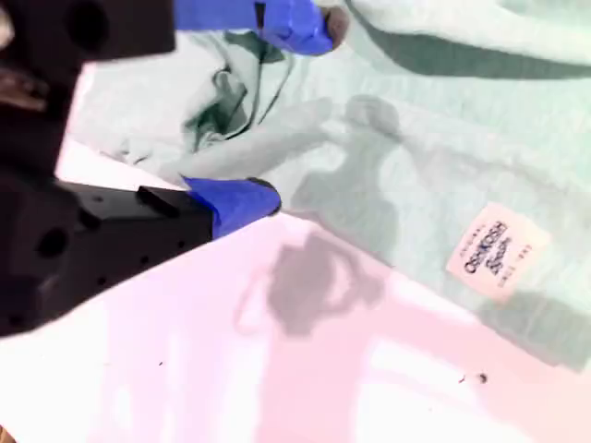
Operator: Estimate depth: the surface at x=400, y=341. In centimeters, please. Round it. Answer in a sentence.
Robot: Measured from the camera, the surface at x=400, y=341 is 15 centimeters away.
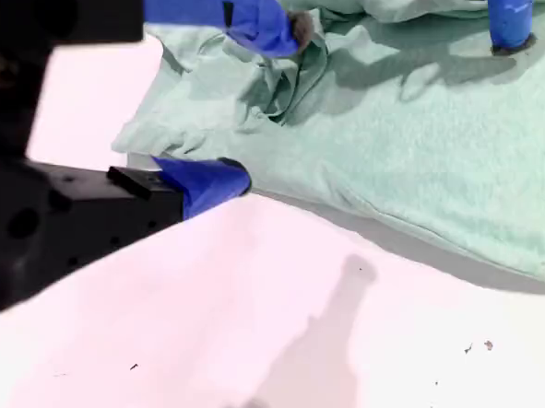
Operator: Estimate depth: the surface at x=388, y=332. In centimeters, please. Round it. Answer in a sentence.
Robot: Measured from the camera, the surface at x=388, y=332 is 15 centimeters away.
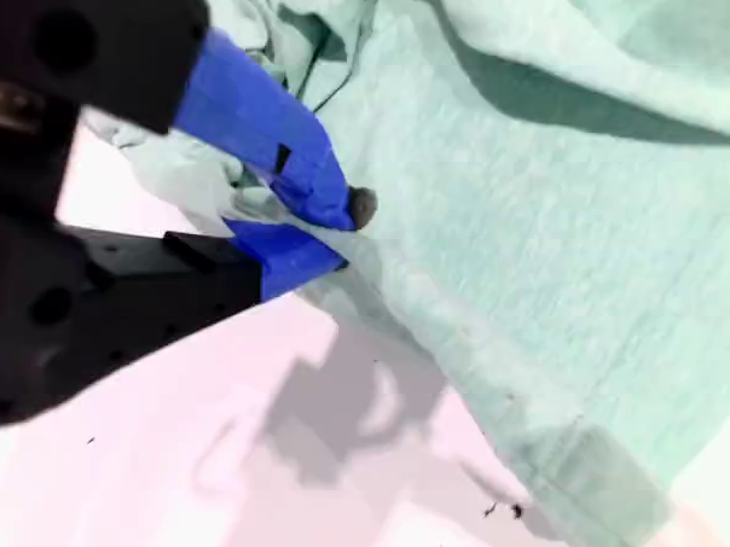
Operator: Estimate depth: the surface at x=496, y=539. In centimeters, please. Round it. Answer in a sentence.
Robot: Measured from the camera, the surface at x=496, y=539 is 12 centimeters away.
